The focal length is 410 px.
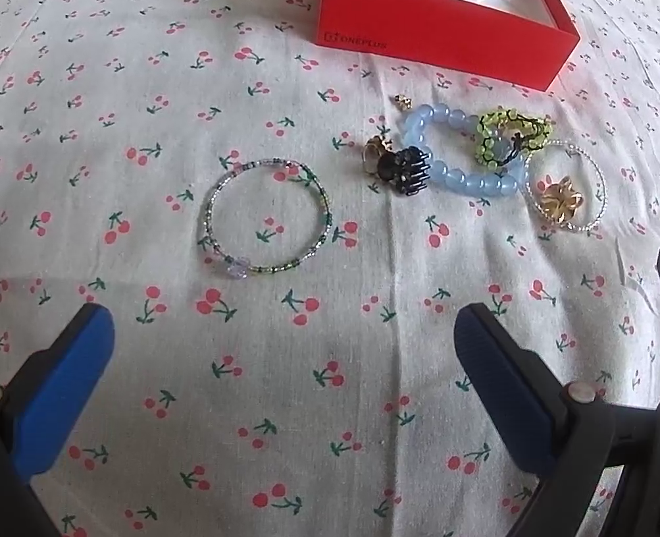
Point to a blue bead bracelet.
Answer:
(470,175)

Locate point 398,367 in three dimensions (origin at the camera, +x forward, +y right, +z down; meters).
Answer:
(0.162, 0.028, 0.041)

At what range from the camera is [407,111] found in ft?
0.72

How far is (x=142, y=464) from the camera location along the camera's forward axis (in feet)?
0.45

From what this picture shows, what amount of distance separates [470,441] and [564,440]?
0.10m

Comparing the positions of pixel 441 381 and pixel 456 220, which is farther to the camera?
pixel 456 220

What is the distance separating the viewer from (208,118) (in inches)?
7.87

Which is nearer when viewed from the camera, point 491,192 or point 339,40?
point 491,192

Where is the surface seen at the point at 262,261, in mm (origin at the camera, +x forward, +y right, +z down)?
(178, -30, -3)

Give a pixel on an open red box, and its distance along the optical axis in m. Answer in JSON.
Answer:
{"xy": [444, 33], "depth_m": 0.215}

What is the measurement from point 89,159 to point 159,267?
7.7 centimetres

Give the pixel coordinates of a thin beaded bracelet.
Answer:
(266, 218)

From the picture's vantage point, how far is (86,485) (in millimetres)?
130

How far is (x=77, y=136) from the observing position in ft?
0.62

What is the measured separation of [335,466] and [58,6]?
38.1 centimetres

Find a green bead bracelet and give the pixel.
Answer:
(513,136)

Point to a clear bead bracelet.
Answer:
(592, 192)

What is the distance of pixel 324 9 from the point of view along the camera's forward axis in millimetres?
207

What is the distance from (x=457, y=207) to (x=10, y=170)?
0.26 m

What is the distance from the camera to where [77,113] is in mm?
194

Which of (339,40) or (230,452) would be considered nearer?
(230,452)

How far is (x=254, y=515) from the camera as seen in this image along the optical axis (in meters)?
0.14
